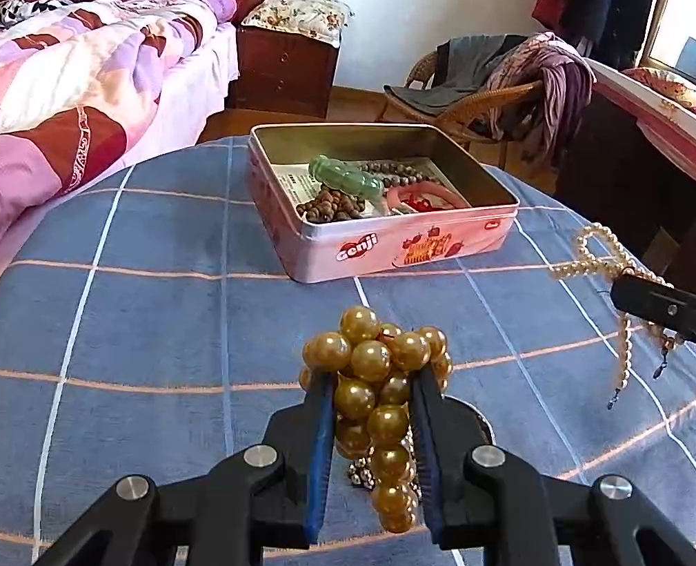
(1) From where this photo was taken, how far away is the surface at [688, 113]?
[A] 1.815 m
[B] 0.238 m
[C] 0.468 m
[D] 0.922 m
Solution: D
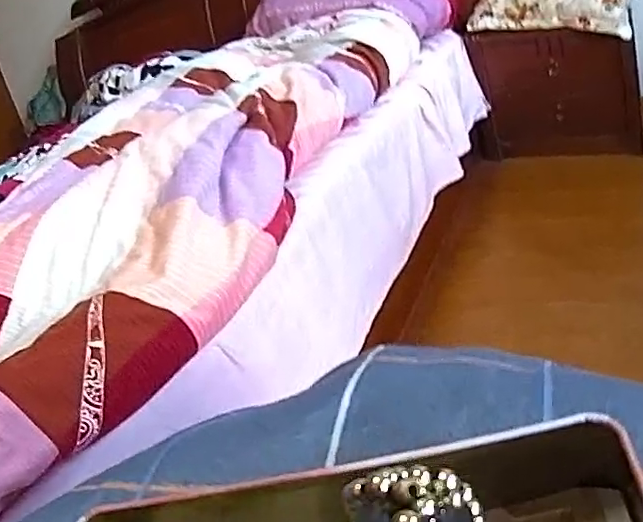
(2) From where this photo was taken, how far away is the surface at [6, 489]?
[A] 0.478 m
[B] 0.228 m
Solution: A
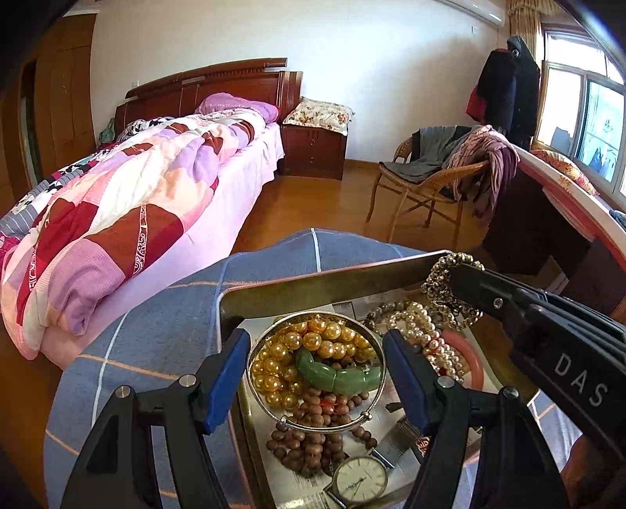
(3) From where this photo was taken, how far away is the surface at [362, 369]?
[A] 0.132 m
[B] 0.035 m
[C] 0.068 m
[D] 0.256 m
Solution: A
